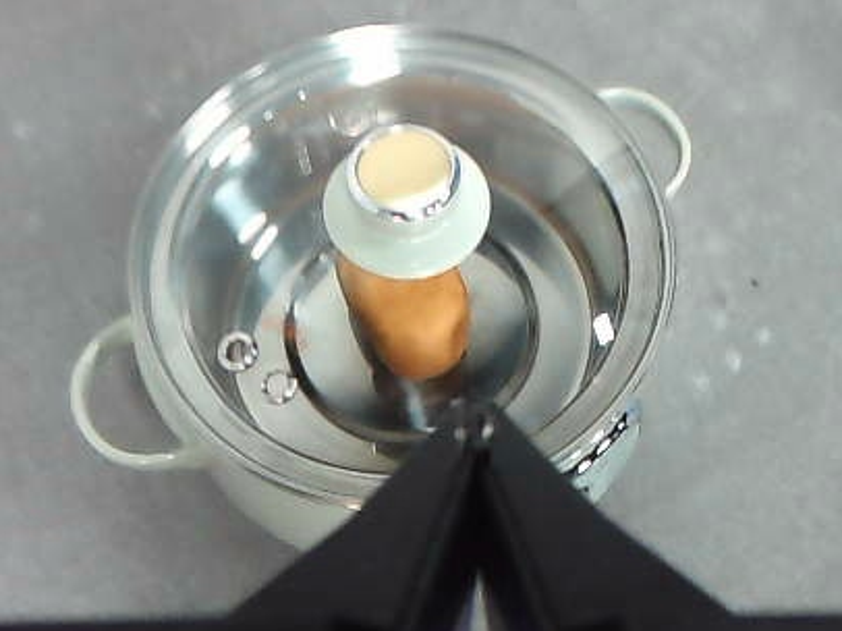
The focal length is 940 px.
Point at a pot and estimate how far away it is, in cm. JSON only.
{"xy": [264, 387], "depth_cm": 43.0}
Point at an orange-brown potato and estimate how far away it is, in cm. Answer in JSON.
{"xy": [415, 320], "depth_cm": 43.3}
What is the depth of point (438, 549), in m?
0.094
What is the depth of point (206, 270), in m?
0.440
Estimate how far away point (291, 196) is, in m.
0.484
